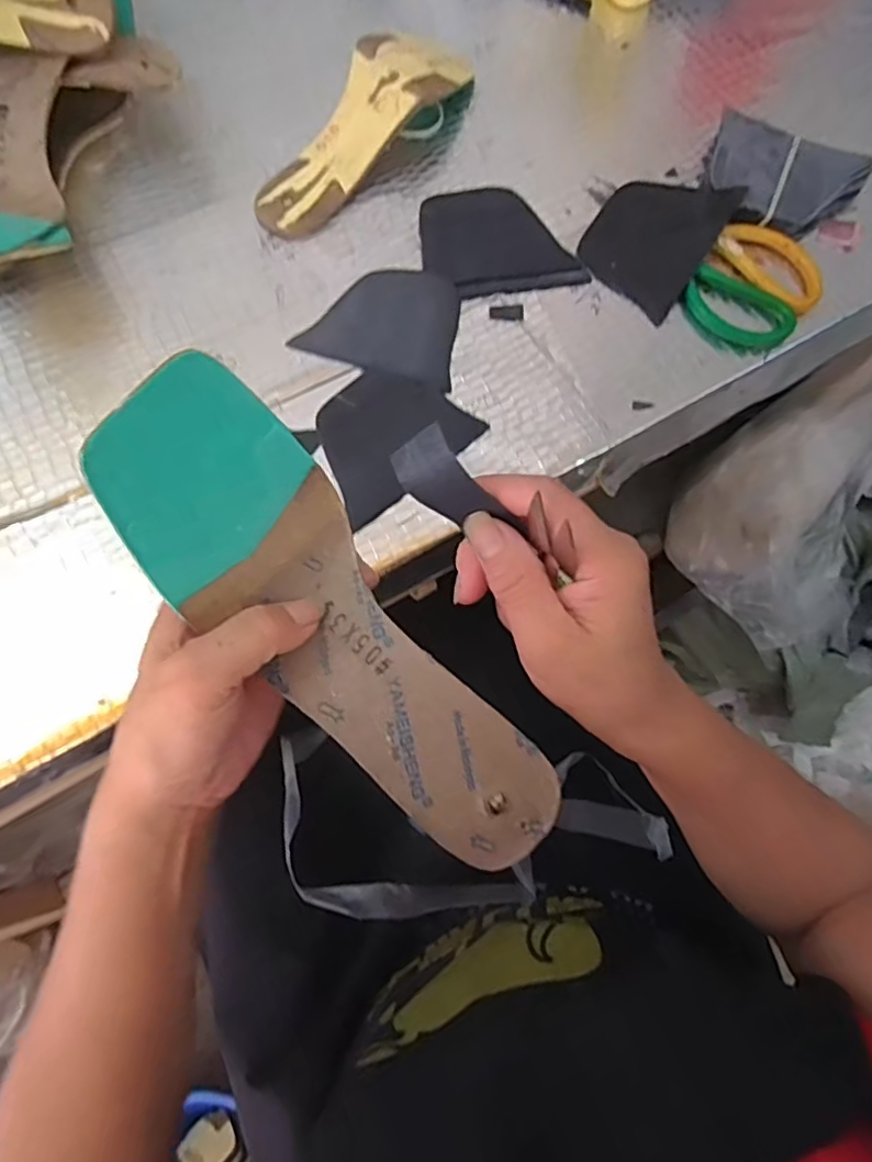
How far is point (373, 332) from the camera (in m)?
0.465
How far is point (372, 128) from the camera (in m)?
0.479
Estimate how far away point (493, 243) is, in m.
0.487
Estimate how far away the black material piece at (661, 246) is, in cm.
49.1
